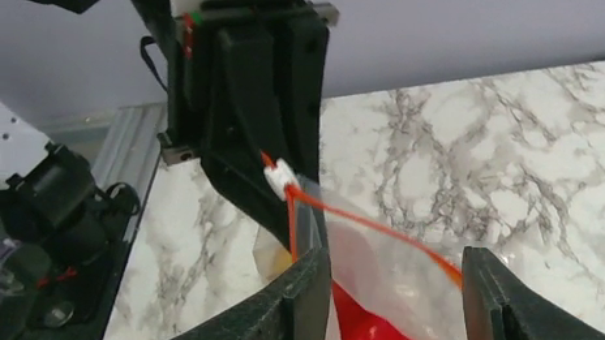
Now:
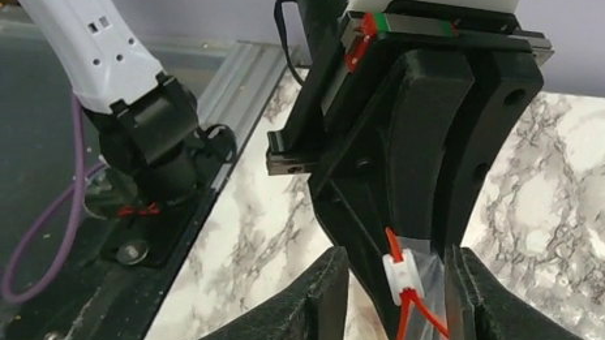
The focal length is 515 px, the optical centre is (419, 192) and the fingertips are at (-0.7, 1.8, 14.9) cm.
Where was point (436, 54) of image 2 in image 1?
[240, 27]
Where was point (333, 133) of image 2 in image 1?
[201, 115]
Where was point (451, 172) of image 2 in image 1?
[290, 114]
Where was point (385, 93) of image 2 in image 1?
[217, 65]
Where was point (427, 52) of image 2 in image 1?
[233, 27]
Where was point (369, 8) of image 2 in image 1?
[187, 11]
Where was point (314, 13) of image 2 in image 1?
[159, 33]
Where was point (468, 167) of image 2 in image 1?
[301, 106]
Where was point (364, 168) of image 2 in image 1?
[234, 135]
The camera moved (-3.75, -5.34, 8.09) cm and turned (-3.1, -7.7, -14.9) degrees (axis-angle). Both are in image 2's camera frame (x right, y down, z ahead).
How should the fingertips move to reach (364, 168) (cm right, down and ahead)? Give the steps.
Match in image 1: (234, 135)
Lens distortion: small
Corrected for the turn = (234, 135) rotated by (3.1, 7.7, 14.9) degrees = (330, 74)
Disparity in y = 74 - 168 = -94 px
Pixels from centre = 74 - 192 = -118 px
Depth = (focal length · move down - pixels from centre · move ahead) / disparity = (515 · (-5.34) - (-118) · 8.09) / (-94) = (-2750.1 - (-954.62)) / (-94) = -1795.48 / (-94) = 19.1 cm
Right of the camera = (x - centre x) · depth / focal length = (364 - 419) · 19.1 / 515 = -2.0 cm
Down from the camera = (y - centre y) · depth / focal length = (168 - 192) · 19.1 / 515 = -0.9 cm
From the fingertips = (right, down, depth) - fingertips = (-2.0, -0.9, 19.1) - (-0.7, 1.8, 14.9) = (-1.3, -2.7, 4.2) cm
Is that point where the fingertips would close? no
